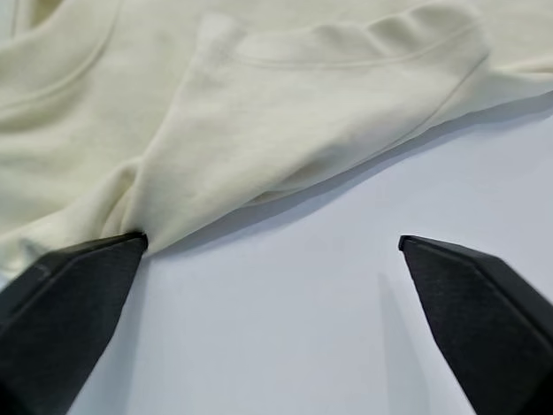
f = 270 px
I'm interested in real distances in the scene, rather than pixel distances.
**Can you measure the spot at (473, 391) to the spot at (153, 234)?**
Roughly 10.4 cm.

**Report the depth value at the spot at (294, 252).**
Roughly 11.7 cm.

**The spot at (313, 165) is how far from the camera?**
Roughly 10.4 cm.

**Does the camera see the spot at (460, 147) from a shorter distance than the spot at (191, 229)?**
No.

